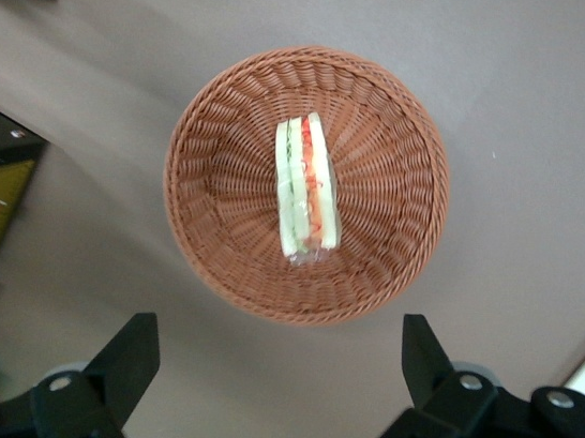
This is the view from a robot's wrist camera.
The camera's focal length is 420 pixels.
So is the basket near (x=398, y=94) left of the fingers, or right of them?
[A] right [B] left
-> A
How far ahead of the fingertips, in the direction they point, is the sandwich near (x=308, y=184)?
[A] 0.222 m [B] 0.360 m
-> A
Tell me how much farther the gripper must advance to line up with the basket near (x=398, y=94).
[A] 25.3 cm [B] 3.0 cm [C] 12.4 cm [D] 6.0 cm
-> A
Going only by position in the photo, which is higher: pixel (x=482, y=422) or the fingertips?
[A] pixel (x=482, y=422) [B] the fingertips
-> B
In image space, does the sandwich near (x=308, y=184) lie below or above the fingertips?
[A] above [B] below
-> A
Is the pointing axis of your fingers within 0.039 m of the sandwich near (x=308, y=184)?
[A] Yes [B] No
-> A
